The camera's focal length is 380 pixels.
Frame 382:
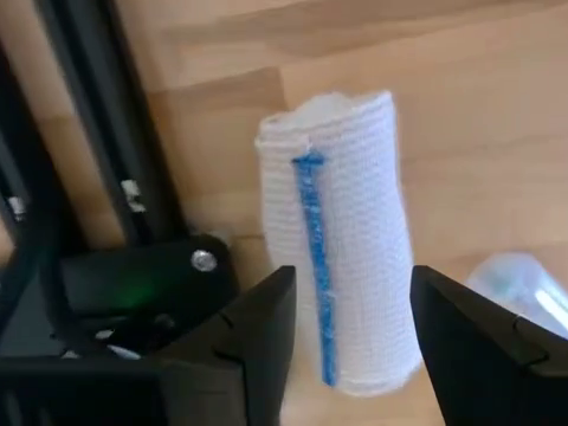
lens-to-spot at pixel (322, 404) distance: 22 cm.
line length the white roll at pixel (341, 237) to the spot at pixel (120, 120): 10 cm.
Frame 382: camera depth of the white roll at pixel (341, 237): 15 cm.
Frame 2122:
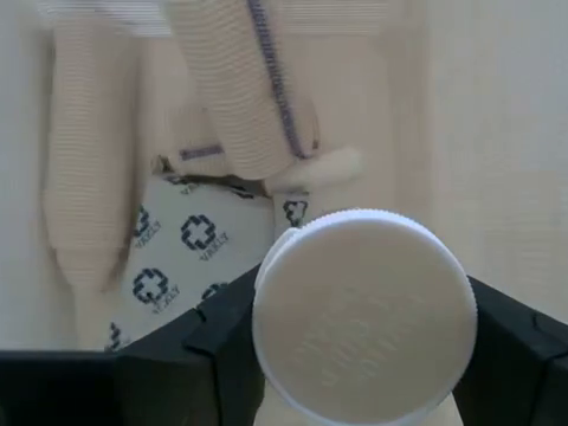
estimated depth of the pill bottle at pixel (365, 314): 8 cm.
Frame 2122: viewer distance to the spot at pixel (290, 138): 25 cm.
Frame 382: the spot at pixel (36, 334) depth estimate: 18 cm.
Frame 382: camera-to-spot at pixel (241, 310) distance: 8 cm.
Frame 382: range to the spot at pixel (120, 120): 16 cm.
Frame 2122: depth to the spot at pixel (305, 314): 8 cm.
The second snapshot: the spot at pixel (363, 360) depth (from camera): 8 cm.
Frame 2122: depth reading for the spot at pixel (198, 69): 21 cm.
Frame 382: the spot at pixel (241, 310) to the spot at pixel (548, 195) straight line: 15 cm.
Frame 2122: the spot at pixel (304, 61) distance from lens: 32 cm.
